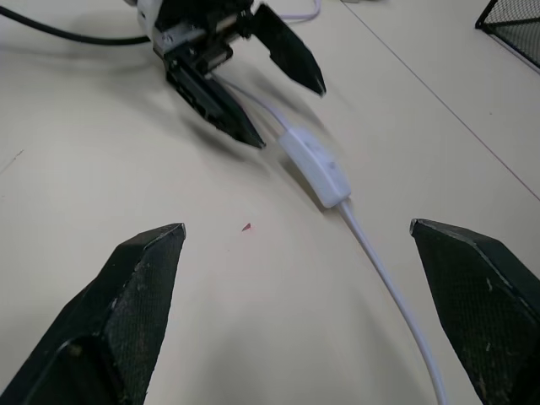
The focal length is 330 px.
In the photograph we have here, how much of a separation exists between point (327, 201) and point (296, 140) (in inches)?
1.69

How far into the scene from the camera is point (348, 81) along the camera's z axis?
312 millimetres

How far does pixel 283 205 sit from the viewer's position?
8.52 inches

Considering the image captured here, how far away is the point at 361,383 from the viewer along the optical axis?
0.527 ft

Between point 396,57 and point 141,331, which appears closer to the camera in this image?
point 141,331

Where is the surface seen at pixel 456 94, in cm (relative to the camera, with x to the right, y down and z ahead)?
(19.7, -11.1, 33.9)

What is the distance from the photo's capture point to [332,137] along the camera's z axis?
262mm

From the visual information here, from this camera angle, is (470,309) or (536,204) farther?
(536,204)

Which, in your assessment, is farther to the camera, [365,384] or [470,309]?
[365,384]

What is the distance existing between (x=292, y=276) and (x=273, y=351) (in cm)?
4.3

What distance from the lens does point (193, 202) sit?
0.204 meters

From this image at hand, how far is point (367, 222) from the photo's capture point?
22.0 centimetres

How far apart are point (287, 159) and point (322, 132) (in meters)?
0.045

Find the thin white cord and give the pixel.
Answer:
(384, 274)

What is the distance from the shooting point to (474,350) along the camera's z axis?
0.072 m

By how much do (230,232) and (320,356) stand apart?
0.083m

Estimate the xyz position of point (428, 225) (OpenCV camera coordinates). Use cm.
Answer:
(4.6, 0.7, 9.4)

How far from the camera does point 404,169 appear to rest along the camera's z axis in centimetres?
25.7
